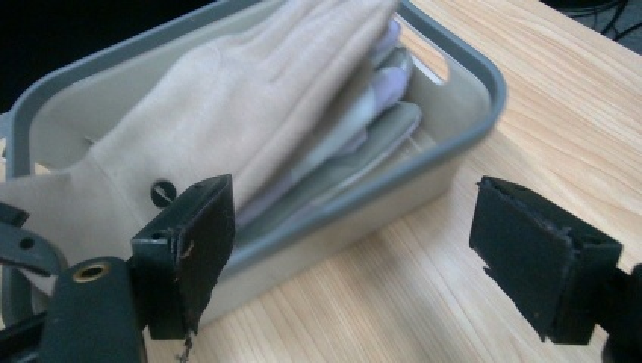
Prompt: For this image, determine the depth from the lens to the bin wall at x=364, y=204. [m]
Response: 0.157

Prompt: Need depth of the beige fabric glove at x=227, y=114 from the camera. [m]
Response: 0.165

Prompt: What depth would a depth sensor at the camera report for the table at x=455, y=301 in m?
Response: 0.203

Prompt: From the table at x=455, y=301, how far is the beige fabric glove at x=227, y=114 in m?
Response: 0.173

